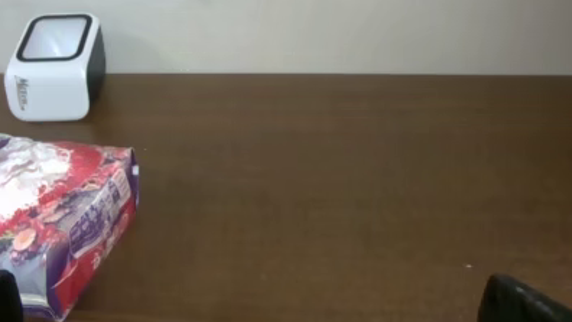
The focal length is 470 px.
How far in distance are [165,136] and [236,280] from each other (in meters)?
0.211

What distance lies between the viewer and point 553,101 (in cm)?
56.8

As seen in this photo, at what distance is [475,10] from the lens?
0.588m

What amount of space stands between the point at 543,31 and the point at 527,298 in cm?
62.0

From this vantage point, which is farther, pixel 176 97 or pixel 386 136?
pixel 176 97

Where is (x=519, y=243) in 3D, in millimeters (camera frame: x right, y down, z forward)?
(171, 60, 366)

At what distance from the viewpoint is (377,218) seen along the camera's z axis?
1.258 ft

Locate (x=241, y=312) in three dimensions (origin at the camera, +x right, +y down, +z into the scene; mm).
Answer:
(-29, 96, 304)

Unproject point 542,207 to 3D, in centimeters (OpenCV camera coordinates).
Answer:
(20.7, 3.7, 40.1)

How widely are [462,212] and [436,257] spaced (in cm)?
6.1

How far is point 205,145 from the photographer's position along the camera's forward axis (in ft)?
1.542

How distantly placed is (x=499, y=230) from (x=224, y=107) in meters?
0.307

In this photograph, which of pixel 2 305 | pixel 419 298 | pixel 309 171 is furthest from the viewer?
pixel 309 171

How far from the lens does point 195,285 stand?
0.320 meters

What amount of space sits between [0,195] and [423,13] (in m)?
0.508

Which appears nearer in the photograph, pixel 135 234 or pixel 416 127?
pixel 135 234

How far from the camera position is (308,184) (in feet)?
1.378

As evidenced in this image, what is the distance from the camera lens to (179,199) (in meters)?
0.395

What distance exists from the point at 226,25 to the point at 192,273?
36.4 centimetres

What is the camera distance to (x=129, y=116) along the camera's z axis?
517 mm

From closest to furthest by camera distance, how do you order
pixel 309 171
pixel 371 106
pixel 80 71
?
pixel 309 171 < pixel 80 71 < pixel 371 106

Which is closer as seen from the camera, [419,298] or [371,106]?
[419,298]

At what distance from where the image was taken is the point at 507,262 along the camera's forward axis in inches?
13.71
